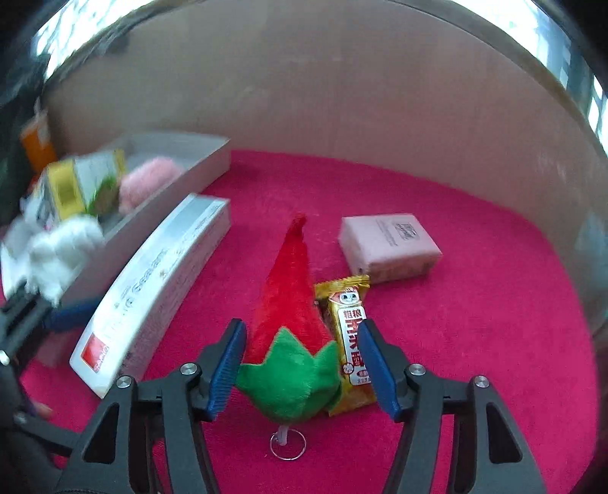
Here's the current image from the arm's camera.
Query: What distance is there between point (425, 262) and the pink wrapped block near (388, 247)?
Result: A string stretched from point (425, 262) to the pink wrapped block near (388, 247) would measure 3.7 cm.
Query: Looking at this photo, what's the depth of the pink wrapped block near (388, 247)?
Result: The distance between the lens and the pink wrapped block near (388, 247) is 15.9 cm.
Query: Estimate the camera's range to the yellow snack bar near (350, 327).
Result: The yellow snack bar near (350, 327) has a depth from the camera of 12.2 cm.
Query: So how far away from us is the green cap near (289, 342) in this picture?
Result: Seen from the camera, the green cap near (289, 342) lies at a depth of 9.7 cm.
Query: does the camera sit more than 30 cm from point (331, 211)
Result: No
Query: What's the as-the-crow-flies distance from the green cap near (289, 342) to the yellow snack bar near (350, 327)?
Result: The actual distance between the green cap near (289, 342) and the yellow snack bar near (350, 327) is close to 4.1 cm.
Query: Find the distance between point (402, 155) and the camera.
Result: Measured from the camera, point (402, 155) is 27.9 cm away.
